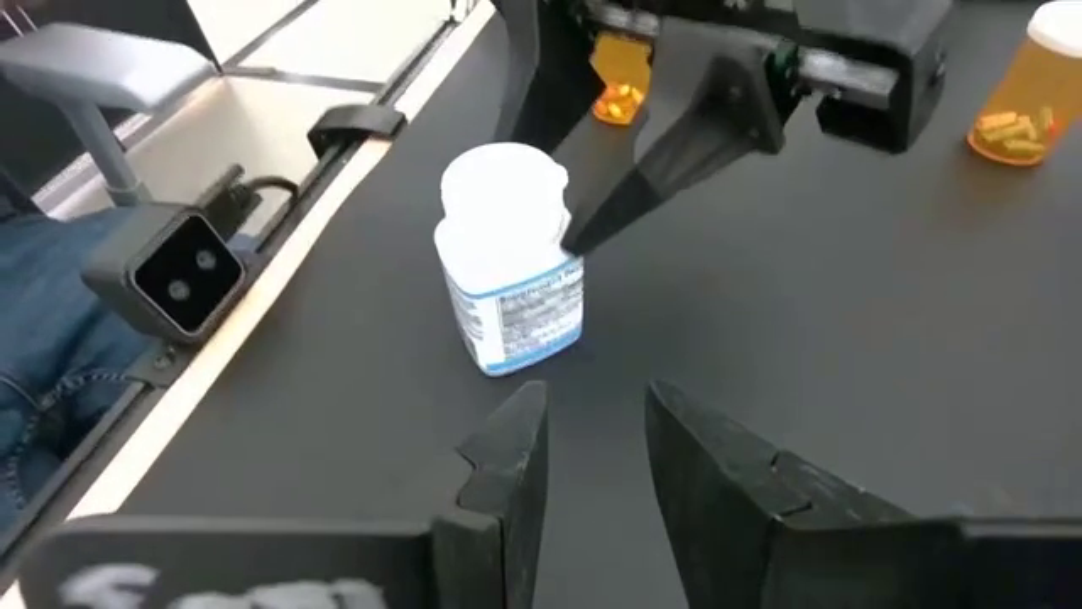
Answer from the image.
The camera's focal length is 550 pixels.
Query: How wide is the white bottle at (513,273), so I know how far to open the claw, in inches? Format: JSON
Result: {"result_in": 1.6}
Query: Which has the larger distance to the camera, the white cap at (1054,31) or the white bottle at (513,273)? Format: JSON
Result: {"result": "white cap"}
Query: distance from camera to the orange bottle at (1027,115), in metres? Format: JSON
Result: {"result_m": 0.280}
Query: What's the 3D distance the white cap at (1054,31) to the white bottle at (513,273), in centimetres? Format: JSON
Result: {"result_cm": 28.9}
